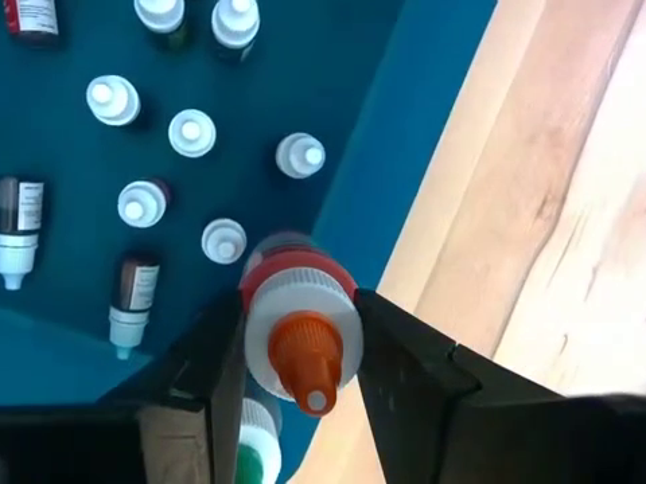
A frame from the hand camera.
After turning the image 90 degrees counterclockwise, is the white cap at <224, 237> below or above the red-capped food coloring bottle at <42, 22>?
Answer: Above.
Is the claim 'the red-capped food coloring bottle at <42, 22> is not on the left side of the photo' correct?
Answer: No.
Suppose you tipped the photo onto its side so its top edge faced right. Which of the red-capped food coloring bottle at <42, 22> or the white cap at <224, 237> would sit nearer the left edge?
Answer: The white cap.
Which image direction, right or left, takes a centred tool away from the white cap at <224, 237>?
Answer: Right.
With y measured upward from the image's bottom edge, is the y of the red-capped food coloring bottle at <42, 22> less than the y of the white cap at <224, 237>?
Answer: No.
